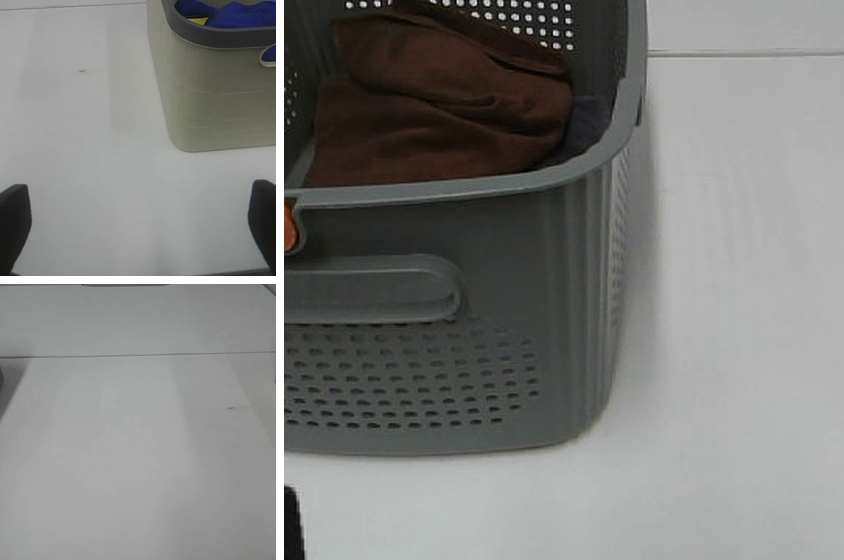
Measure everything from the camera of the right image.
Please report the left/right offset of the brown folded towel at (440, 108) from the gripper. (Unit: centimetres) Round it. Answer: 11 to the left
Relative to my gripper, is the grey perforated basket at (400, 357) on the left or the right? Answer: left
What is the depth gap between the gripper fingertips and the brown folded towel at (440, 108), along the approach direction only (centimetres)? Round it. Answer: 41
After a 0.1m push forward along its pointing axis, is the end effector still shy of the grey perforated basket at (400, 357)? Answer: yes
